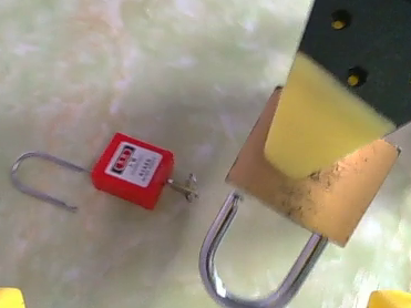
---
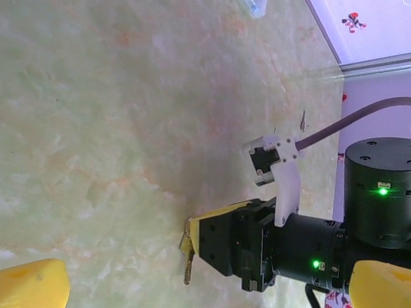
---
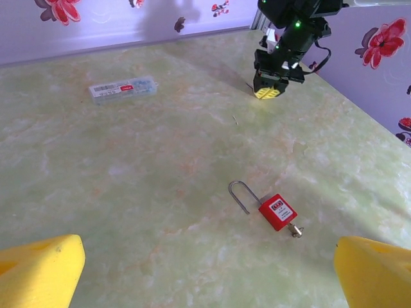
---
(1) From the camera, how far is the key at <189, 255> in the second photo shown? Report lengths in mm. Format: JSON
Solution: {"answer_mm": 335}
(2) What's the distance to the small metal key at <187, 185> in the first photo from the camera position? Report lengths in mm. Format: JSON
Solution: {"answer_mm": 308}
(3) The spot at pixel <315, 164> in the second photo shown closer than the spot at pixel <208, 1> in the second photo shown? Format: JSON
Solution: {"answer": false}
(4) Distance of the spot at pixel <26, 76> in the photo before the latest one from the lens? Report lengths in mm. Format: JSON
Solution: {"answer_mm": 206}
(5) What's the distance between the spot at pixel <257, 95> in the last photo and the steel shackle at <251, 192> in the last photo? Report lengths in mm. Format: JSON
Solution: {"answer_mm": 254}
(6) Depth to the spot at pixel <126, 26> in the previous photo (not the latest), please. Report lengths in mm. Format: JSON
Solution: {"answer_mm": 273}
